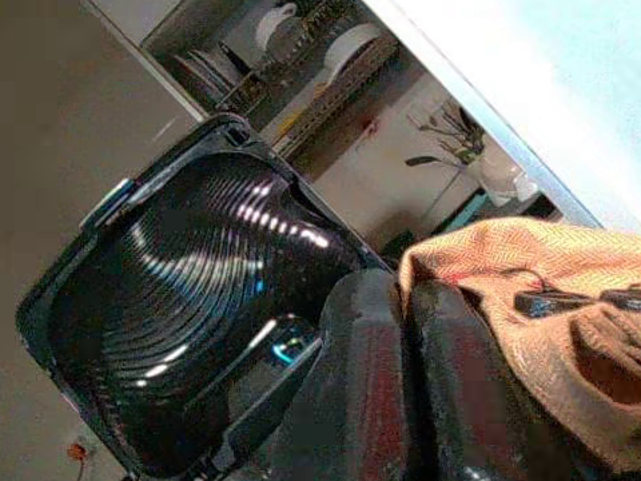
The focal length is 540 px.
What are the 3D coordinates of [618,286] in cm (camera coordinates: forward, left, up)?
(8.7, -5.0, -0.8)

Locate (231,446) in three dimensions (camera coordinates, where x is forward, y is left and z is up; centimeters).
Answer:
(85.9, 14.0, -32.6)

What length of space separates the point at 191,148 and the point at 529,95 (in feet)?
1.972

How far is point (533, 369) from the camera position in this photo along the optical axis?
0.223ft

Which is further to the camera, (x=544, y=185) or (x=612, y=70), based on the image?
(x=544, y=185)

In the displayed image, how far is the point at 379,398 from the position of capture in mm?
60

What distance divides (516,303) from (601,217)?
28.1 cm

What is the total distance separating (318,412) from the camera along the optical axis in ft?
0.204

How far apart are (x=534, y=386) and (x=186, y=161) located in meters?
0.798

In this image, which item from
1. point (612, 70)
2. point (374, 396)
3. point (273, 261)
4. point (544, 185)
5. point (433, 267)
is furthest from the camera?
point (273, 261)

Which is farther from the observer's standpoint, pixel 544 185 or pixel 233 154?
pixel 233 154

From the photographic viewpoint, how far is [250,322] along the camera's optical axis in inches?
32.26

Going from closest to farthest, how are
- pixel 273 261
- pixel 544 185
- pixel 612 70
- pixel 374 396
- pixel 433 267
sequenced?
pixel 374 396 → pixel 433 267 → pixel 612 70 → pixel 544 185 → pixel 273 261

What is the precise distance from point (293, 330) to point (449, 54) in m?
0.586

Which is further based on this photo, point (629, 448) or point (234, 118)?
point (234, 118)

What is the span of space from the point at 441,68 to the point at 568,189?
0.357 ft

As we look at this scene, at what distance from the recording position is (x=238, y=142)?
82.9 centimetres

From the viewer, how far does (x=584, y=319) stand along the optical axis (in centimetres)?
7.2

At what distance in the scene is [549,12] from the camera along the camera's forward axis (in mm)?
243

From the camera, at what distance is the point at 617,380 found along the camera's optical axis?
2.59 inches

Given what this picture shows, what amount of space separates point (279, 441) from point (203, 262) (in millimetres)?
772

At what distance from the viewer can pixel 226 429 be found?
864 mm

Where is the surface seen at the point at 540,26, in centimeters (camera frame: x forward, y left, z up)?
(25.7, -10.7, 10.5)
